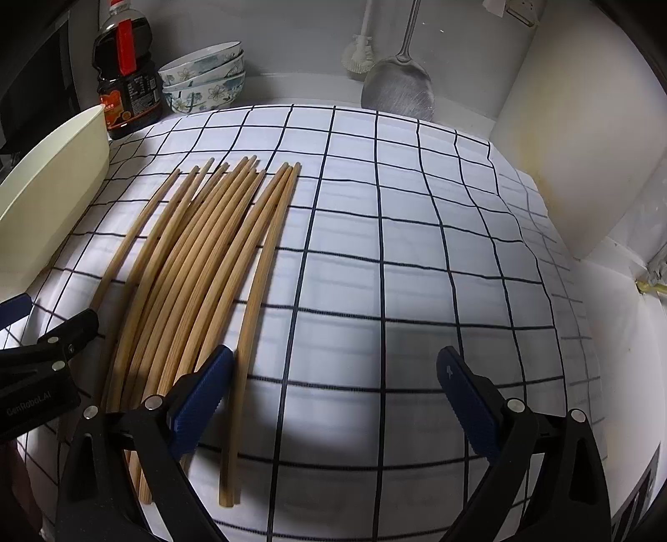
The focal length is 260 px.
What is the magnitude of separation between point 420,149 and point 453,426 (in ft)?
0.81

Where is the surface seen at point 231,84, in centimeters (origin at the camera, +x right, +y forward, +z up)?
(-12.9, 22.8, 24.9)

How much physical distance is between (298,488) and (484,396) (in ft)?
0.28

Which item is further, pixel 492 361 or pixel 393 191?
pixel 393 191

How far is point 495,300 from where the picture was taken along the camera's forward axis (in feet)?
0.49

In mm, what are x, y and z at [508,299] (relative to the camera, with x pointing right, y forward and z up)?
(123, 151, -10)

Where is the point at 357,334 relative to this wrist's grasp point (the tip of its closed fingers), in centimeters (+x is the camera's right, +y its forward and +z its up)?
(1.0, 0.1, 1.1)

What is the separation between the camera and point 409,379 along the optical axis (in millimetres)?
120

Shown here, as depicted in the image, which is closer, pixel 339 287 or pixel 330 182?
pixel 339 287

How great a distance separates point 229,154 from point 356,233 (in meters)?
0.15

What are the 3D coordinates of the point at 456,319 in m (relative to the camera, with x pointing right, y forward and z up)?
(0.072, 0.140, -0.021)

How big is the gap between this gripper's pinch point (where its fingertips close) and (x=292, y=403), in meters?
0.04

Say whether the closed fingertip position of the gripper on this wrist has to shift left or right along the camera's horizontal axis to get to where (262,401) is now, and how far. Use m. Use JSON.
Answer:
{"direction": "left", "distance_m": 0.034}

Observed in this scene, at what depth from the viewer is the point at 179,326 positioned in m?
0.12

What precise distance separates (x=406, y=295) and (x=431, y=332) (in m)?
0.03

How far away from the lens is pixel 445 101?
306mm

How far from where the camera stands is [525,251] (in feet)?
0.57

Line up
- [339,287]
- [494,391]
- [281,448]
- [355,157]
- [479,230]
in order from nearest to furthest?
[494,391] → [281,448] → [339,287] → [479,230] → [355,157]

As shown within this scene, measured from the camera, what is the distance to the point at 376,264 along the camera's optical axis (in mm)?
155

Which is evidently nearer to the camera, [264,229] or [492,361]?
[492,361]

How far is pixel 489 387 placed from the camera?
7.3cm

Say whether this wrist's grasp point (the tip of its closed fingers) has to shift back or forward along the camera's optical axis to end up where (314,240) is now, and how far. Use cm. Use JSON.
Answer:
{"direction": "forward", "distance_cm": 3.0}

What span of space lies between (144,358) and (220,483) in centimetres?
7.3

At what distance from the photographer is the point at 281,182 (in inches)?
7.23

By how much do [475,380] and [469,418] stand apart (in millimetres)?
14

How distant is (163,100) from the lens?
0.27m

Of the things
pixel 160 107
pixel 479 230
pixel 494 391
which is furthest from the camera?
pixel 160 107
